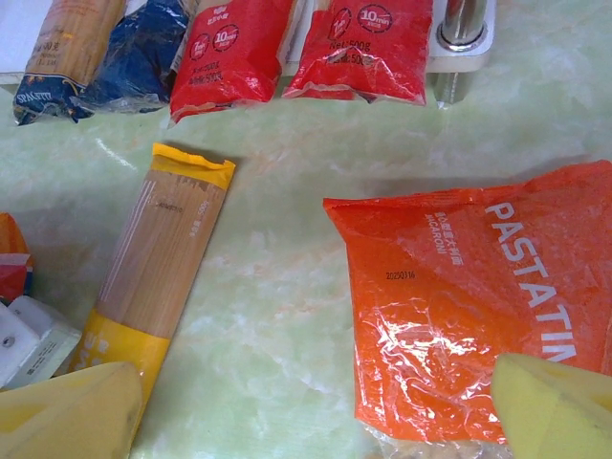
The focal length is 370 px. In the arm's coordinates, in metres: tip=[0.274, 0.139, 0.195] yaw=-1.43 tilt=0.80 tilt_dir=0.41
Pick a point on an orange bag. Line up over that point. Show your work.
Orange bag: pixel (466, 276)
Where the gripper would land: (376, 363)
Error right in the picture ≈ 0.054 m
Error up in the picture ≈ 0.046 m
Picture right, in the arm's axes = (cos(yaw), sin(yaw)) = (cos(-1.43), sin(-1.43)) = (0.140, -0.990)
Picture up, in the arm's axes = (-sin(yaw), cos(yaw)) = (0.990, 0.140)
Move = error right × picture right + error up × picture up = 0.054 × (0.140, -0.990) + 0.046 × (0.990, 0.140) = (0.053, -0.047) m
Goal = tip + move = (0.274, 0.139) + (0.053, -0.047) = (0.327, 0.092) m
Length of the move = √(0.053² + (-0.047)²) = 0.071 m
Lined up before the move (within 0.02 m)? 0.071 ≥ 0.02, so no
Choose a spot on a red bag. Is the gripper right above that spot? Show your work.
Red bag: pixel (366, 52)
Where the gripper would land: (376, 363)
Error right in the picture ≈ 0.013 m (as if seen from straight overhead; perspective puts the point's pixel left of the landing spot)
Error up in the picture ≈ 0.171 m
Picture right, in the arm's axes = (cos(yaw), sin(yaw)) = (cos(-1.43), sin(-1.43)) = (0.140, -0.990)
Picture up, in the arm's axes = (-sin(yaw), cos(yaw)) = (0.990, 0.140)
Move = error right × picture right + error up × picture up = 0.013 × (0.140, -0.990) + 0.171 × (0.990, 0.140) = (0.171, 0.011) m
Goal = tip + move = (0.274, 0.139) + (0.171, 0.011) = (0.445, 0.150) m
Length of the move = √(0.171² + 0.011²) = 0.171 m
Lined up (within 0.02 m)? 0.171 ≥ 0.02, so no
